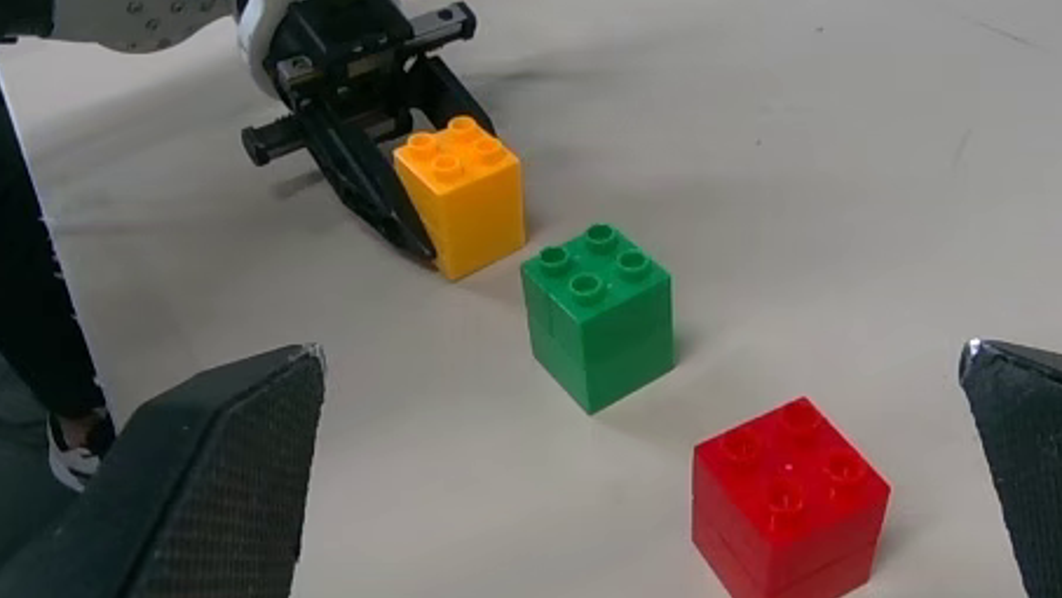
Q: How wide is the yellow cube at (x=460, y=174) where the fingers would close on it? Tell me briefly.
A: 0.035 metres wide.
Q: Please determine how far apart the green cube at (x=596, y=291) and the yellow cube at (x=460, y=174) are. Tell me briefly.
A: I'd say 0.073 metres.
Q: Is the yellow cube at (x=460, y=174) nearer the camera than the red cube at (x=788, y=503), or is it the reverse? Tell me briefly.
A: That's the red cube.
